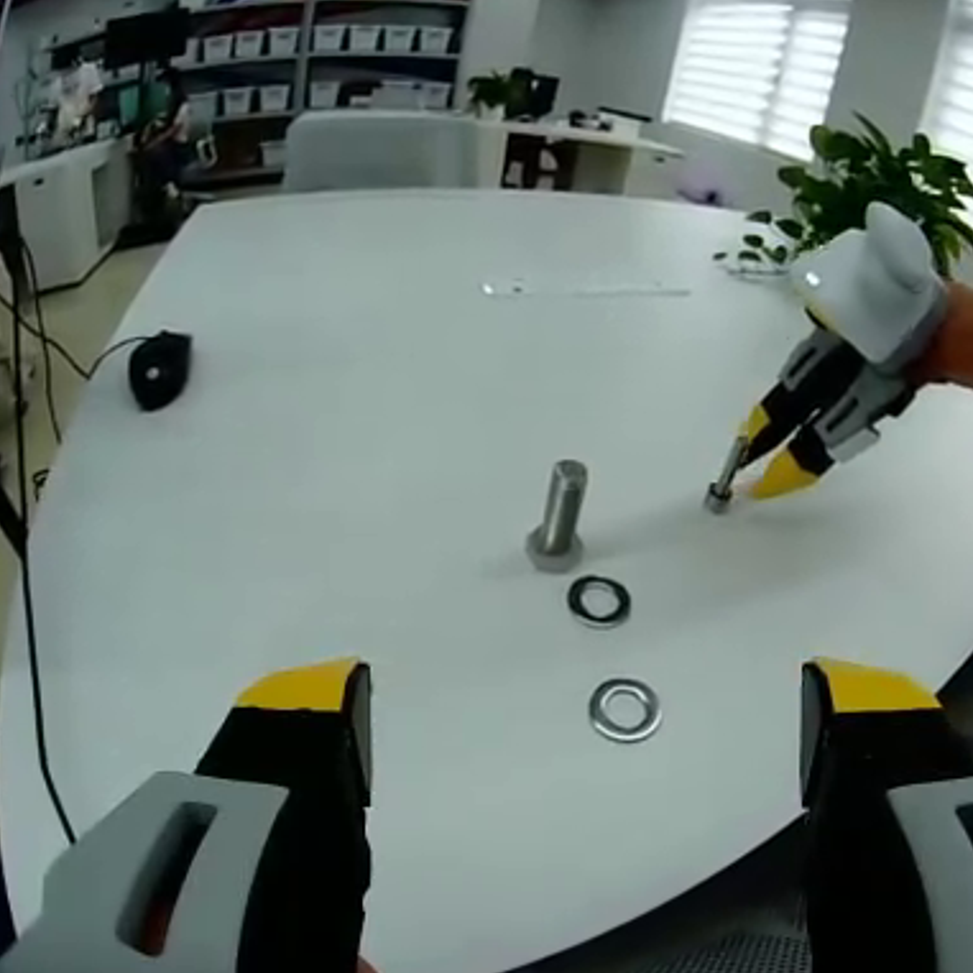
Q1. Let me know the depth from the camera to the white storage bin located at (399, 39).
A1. 3.282 meters.

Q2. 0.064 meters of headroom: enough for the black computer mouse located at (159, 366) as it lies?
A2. Yes.

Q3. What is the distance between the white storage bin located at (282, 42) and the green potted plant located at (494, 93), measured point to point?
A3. 1.923 meters.

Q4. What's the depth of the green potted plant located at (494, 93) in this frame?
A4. 2.710 meters.

